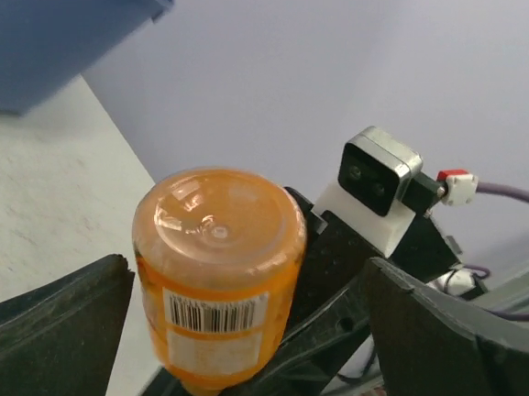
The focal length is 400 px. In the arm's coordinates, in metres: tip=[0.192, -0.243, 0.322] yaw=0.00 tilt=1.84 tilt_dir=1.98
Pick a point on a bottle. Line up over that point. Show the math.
Bottle: pixel (218, 220)
Where the gripper would land: left of the picture
Gap right in the picture ≈ -0.023 m (measured parallel to the ground, though from here the point appears right of the landing spot)
Gap up in the picture ≈ -0.013 m
Picture right, in the arm's axes = (cos(yaw), sin(yaw)) = (cos(0.00), sin(0.00)) = (1.000, 0.000)
Picture up, in the arm's axes = (-sin(yaw), cos(yaw)) = (0.000, 1.000)
Move = gap right · picture right + gap up · picture up = -0.023 · (1.000, 0.000) + (-0.013) · (0.000, 1.000) = (-0.023, -0.013) m
Target = tip + move = (0.192, -0.243) + (-0.023, -0.013) = (0.169, -0.256) m
Distance to move = √((-0.023)² + (-0.013)²) = 0.026 m
Lined up before the move (within 0.02 m)? 0.026 ≥ 0.02, so no
